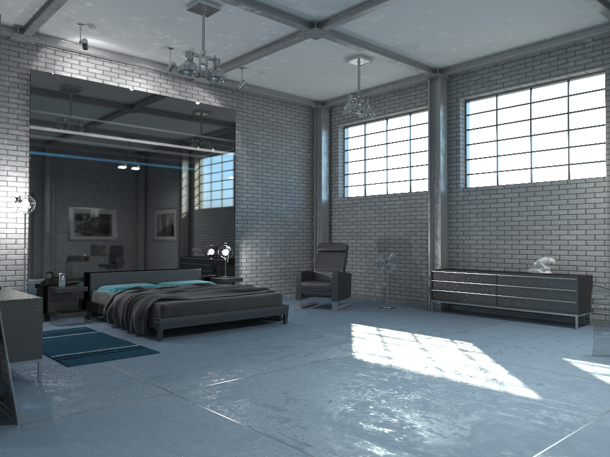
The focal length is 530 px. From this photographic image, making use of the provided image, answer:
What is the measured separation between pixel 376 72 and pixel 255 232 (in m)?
3.62

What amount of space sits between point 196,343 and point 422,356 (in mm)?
2462

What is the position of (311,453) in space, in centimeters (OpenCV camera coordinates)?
(3, 122, 286)

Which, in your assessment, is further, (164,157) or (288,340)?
(164,157)

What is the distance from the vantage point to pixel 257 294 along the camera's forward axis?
710cm

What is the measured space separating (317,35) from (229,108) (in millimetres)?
3071

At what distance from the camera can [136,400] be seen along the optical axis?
3.79 m

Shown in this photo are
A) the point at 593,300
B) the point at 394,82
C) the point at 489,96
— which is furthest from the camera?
the point at 394,82

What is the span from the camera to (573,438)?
3091 millimetres

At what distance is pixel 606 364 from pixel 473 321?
2644 mm

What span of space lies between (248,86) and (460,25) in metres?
4.08

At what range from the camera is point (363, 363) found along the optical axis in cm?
495

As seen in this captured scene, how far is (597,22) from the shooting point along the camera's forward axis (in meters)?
6.90

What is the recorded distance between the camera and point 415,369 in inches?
185

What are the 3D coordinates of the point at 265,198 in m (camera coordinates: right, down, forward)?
(-0.75, -0.58, 10.17)

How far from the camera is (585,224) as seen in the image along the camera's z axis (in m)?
7.27

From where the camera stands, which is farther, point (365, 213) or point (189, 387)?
point (365, 213)

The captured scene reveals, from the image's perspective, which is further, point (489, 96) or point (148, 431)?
point (489, 96)

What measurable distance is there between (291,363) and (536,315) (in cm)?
452

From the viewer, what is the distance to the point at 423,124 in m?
9.50

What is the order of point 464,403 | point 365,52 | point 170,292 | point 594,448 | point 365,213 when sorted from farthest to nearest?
point 365,213, point 365,52, point 170,292, point 464,403, point 594,448

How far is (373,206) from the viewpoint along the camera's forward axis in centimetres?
1011

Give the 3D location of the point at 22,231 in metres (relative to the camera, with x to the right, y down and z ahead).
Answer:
(-3.91, 0.04, 7.31)
